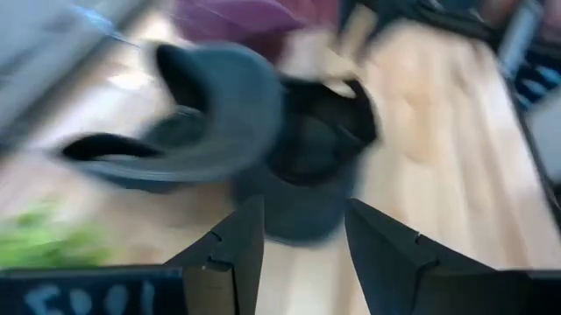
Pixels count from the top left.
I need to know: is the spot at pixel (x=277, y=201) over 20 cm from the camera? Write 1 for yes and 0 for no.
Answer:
1
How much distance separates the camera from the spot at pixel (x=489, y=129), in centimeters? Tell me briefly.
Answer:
Measured from the camera, the spot at pixel (x=489, y=129) is 43.1 cm away.
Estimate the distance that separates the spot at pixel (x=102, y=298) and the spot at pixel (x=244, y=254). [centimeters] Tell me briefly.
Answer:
distance from the spot at pixel (x=102, y=298) to the spot at pixel (x=244, y=254) is roughly 3.4 cm
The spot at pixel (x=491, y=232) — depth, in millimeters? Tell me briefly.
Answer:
In camera coordinates, the spot at pixel (x=491, y=232) has a depth of 352 mm.
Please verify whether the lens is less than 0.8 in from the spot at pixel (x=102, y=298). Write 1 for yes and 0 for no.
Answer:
0
